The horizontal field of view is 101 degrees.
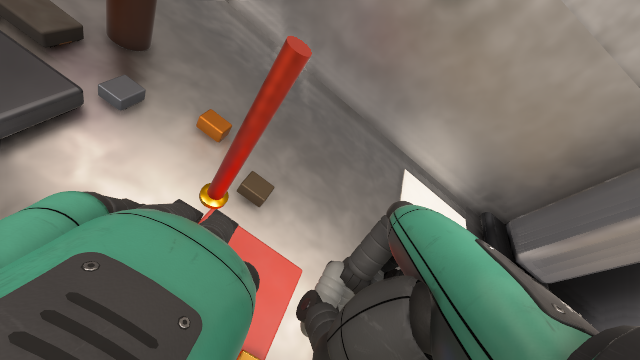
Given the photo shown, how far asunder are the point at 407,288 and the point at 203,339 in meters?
0.06

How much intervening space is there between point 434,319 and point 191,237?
81 mm

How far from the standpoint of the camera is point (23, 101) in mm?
321

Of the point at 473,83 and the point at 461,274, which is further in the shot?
the point at 473,83

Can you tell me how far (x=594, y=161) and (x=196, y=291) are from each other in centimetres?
101.8

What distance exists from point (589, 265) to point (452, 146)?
473 millimetres

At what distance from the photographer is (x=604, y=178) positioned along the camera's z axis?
29.15 inches

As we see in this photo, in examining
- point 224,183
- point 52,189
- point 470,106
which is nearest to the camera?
point 224,183

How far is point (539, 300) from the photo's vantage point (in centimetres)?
7.1

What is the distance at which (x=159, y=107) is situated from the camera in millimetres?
463

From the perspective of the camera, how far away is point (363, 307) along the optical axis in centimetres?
9.5

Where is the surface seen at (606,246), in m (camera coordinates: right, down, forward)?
(0.720, 0.167, 0.667)

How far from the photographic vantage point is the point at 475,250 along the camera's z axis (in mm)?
92

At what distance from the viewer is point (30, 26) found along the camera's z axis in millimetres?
387

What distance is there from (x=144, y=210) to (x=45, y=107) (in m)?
0.39

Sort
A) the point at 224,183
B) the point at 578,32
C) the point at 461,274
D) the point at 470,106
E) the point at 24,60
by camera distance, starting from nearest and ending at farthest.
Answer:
the point at 461,274, the point at 224,183, the point at 24,60, the point at 578,32, the point at 470,106

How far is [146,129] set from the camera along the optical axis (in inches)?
16.83

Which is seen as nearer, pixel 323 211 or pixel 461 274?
pixel 461 274

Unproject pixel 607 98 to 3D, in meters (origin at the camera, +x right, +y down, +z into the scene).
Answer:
(0.683, -0.194, 0.631)

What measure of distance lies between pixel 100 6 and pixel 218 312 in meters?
0.69

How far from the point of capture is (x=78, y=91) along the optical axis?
36.7 cm

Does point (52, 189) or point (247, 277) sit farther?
point (52, 189)

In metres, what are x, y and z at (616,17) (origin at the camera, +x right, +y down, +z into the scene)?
(0.641, -0.351, 0.574)
